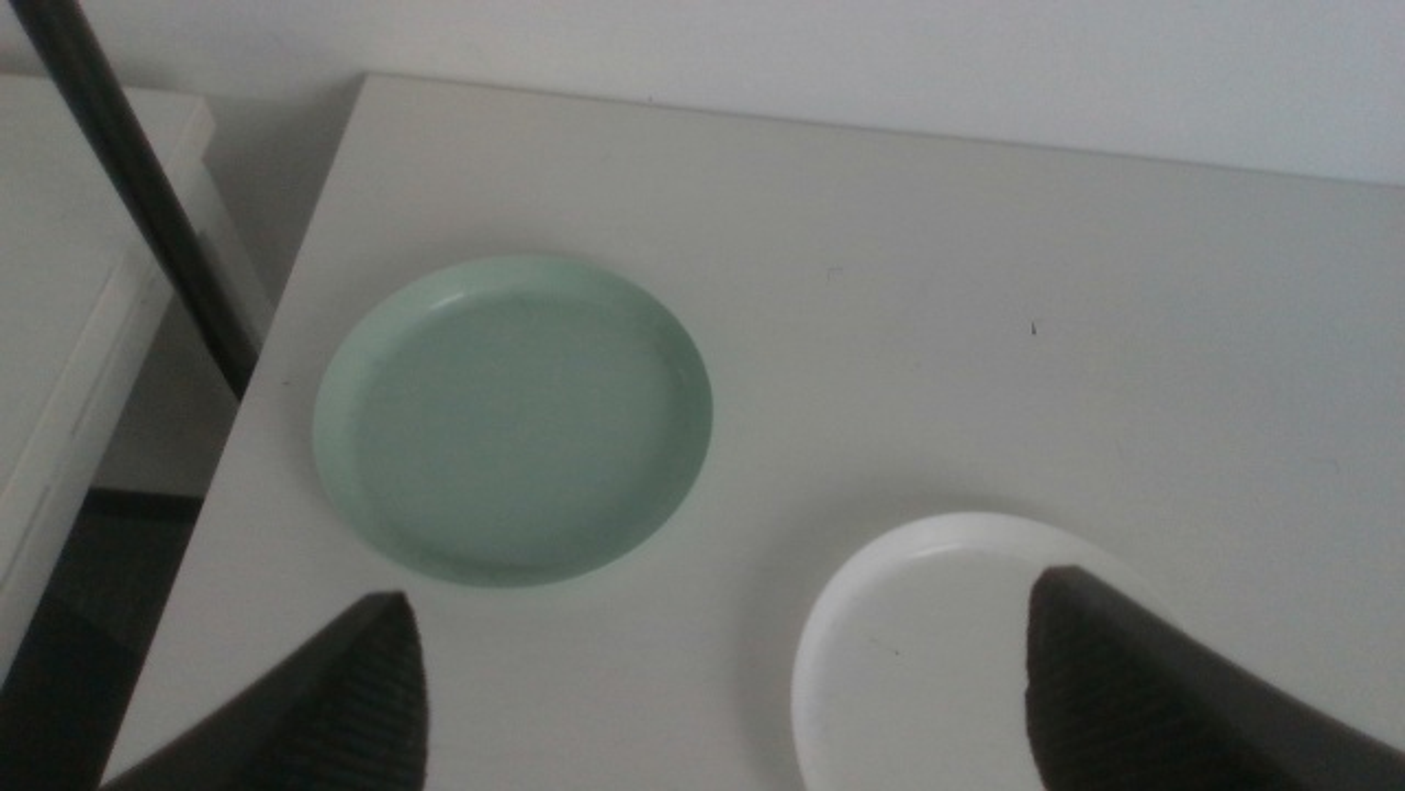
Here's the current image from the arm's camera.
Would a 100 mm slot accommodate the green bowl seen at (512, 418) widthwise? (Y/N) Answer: N
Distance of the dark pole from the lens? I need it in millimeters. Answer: 399 mm
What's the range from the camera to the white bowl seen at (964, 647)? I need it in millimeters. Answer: 440 mm
